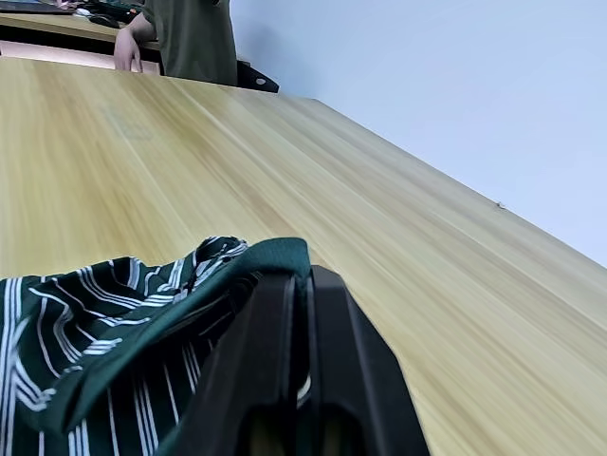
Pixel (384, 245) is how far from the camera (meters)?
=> Its depth is about 0.423 meters.
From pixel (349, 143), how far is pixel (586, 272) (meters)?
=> Somewhere around 0.554 meters.
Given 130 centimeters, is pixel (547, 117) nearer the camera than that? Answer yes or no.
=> Yes
